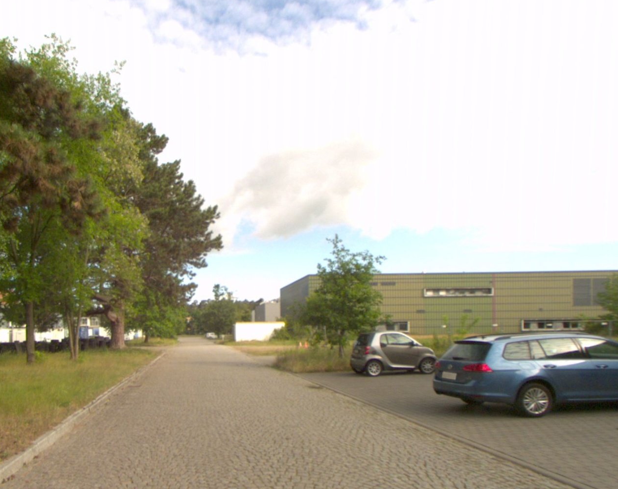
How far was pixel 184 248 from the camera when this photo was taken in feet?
83.0

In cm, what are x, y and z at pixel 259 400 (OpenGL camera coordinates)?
(-120, -376, -1059)

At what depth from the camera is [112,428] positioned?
275 inches

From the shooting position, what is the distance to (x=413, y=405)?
431 inches

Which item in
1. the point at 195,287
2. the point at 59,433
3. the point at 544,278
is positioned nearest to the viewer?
the point at 59,433

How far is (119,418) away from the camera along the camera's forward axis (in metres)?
7.81

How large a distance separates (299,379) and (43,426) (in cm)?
1113

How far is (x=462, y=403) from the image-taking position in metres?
8.81

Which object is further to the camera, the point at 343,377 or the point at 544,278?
the point at 544,278

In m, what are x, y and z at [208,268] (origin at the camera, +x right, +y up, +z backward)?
(-7.62, -1.60, -33.26)

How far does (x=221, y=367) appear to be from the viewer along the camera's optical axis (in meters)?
20.0

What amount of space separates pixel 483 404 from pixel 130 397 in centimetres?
810

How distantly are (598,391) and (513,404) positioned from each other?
1510 mm

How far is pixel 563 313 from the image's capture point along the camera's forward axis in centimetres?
8239

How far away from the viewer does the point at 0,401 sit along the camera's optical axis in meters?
6.38

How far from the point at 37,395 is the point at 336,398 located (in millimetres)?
7652

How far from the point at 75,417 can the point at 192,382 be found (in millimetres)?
6919

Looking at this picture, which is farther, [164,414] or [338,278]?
[338,278]

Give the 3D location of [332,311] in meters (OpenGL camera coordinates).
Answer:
(0.84, -2.86, -19.71)

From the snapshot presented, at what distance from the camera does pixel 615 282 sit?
6576 cm

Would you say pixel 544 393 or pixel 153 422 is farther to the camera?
pixel 544 393

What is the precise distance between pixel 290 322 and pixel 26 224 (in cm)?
5370

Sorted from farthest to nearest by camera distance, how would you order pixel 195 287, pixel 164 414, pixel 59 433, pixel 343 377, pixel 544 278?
1. pixel 544 278
2. pixel 195 287
3. pixel 343 377
4. pixel 164 414
5. pixel 59 433
